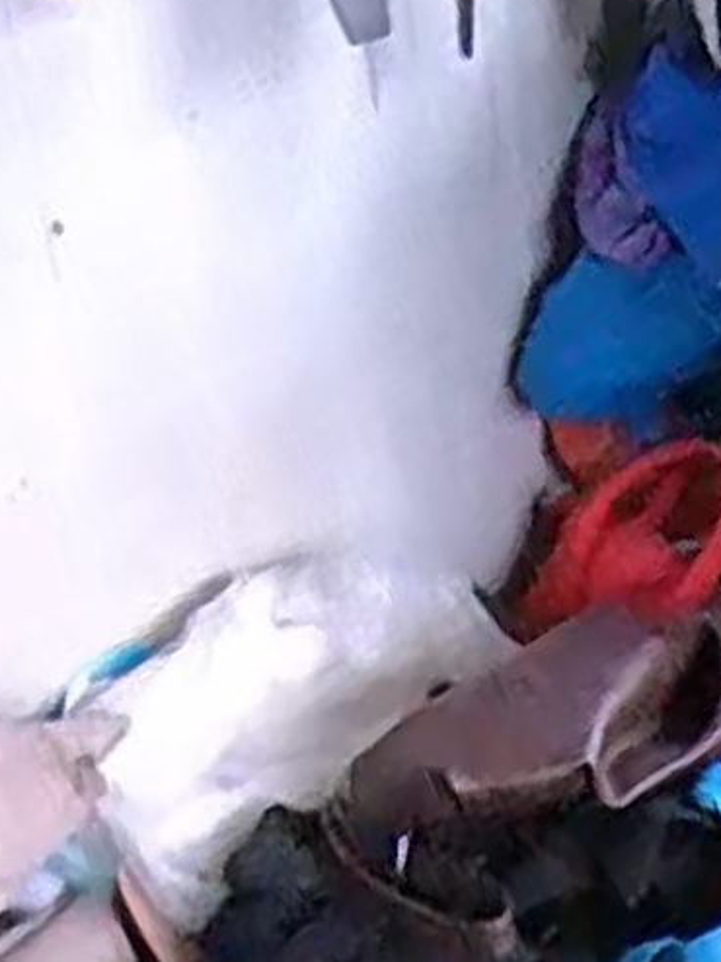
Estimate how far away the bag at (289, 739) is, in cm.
73.5
